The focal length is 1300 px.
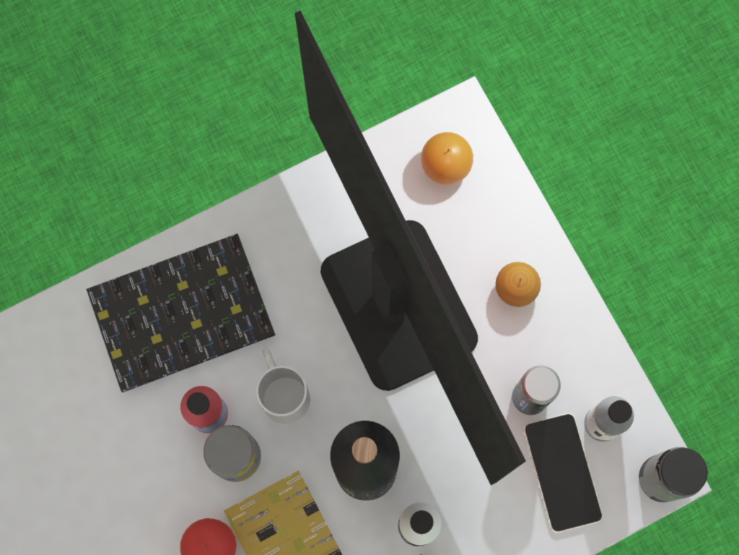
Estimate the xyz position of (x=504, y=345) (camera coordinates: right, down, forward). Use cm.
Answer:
(19.7, 10.0, 190.4)

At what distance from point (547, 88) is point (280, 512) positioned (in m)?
1.193

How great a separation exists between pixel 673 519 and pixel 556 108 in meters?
0.845

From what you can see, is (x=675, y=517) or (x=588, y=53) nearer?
(x=675, y=517)

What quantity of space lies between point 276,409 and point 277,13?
43.31 inches

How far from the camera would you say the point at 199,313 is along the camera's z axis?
1903 millimetres

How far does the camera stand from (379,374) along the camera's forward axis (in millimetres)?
1885

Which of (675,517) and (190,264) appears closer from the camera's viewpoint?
(190,264)

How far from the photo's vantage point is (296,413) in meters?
1.807

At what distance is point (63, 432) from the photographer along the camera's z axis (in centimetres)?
187.8

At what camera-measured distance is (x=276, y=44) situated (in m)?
2.681

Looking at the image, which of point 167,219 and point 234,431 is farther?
point 167,219

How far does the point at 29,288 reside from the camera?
257.0cm

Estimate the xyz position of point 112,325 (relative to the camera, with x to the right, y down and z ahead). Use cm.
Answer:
(-37.5, 7.0, 190.0)

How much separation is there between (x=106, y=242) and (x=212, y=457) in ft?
3.065

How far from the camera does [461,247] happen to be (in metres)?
1.937

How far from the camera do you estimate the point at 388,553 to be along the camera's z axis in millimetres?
1839
